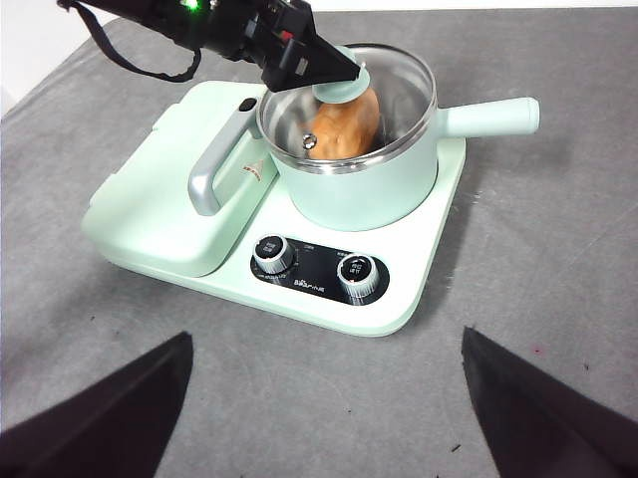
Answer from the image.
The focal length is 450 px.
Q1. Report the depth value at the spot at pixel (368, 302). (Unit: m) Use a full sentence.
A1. The spot at pixel (368, 302) has a depth from the camera of 0.371 meters.

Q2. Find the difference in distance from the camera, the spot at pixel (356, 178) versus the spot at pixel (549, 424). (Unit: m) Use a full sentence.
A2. The depth of the spot at pixel (356, 178) minus the depth of the spot at pixel (549, 424) comes out to 0.281 meters.

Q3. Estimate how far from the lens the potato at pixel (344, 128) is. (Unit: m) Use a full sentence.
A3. As far as I can tell, the potato at pixel (344, 128) is 0.389 meters from the camera.

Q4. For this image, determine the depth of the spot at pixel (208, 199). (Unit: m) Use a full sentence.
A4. The spot at pixel (208, 199) sits 0.414 meters from the camera.

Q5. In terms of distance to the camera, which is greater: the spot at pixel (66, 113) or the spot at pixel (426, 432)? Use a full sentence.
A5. Between the spot at pixel (66, 113) and the spot at pixel (426, 432), the one lying at greater depth is the spot at pixel (66, 113).

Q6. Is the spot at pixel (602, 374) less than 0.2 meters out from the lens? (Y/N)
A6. N

